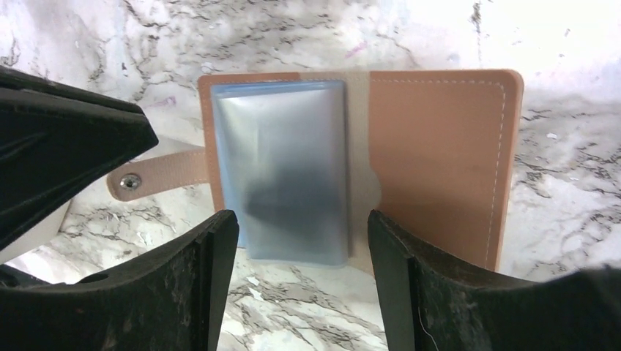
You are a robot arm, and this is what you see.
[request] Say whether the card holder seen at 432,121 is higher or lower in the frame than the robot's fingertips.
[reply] higher
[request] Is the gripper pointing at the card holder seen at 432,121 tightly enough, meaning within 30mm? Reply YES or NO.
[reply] NO
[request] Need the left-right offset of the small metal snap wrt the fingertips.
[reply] left 89mm
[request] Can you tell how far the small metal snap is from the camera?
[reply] 164mm
